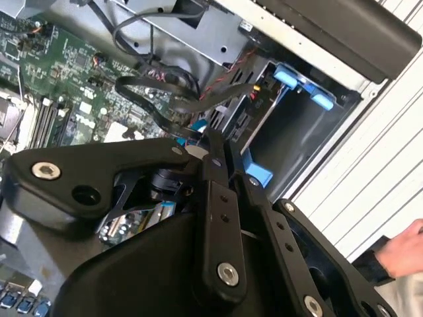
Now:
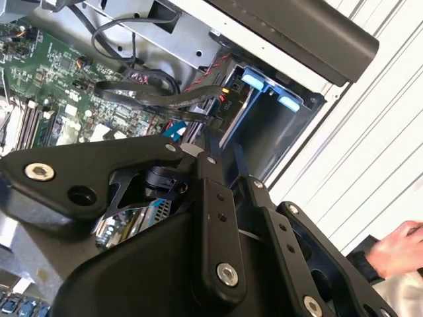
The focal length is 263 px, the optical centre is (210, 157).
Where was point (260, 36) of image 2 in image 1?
[298, 31]
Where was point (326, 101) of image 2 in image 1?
[362, 99]
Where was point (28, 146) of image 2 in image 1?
[41, 144]
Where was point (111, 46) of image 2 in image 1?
[127, 42]
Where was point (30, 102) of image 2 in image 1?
[45, 99]
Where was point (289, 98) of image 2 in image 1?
[322, 96]
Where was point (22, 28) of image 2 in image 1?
[38, 23]
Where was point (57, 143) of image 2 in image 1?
[71, 142]
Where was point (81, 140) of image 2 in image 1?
[95, 138]
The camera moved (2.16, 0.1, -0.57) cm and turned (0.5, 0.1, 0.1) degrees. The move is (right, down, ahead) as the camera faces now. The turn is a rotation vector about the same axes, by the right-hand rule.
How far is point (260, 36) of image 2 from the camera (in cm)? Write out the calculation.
In image 1: (298, 31)
Lens distortion: small
Corrected for the turn = (298, 31) rotated by (-0.5, -0.1, -0.1) degrees = (297, 34)
Shift in x = 297 − 260 = 37 px
Pixels from centre = 297 − 210 = 87 px
Depth = (focal length × move right − pixels from centre × move ahead) / shift = (263 × 2.16 − 87 × (-0.57)) / 37 = (568.08 − (-49.59)) / 37 = 617.67 / 37 = 16.7 cm
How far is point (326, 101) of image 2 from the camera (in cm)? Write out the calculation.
In image 1: (362, 99)
Lens distortion: small
Corrected for the turn = (362, 99) rotated by (-0.5, -0.1, -0.1) degrees = (361, 101)
Shift in x = 361 − 326 = 35 px
Pixels from centre = 361 − 210 = 151 px
Depth = (focal length × move right − pixels from centre × move ahead) / shift = (263 × 2.16 − 151 × (-0.57)) / 35 = (568.08 − (-86.07)) / 35 = 654.15 / 35 = 18.7 cm
